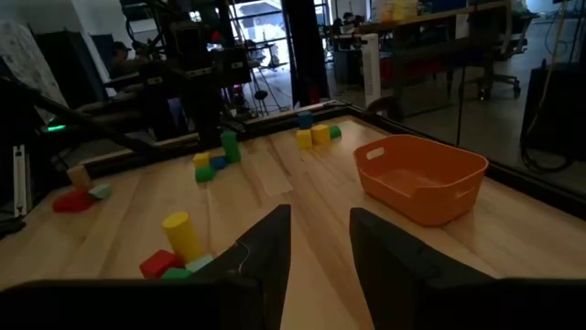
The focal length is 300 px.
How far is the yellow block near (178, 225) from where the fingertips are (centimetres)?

26.0cm

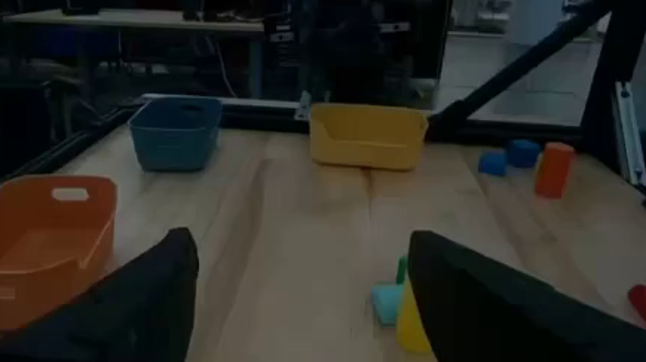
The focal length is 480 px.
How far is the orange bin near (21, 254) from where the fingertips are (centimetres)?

38.3cm

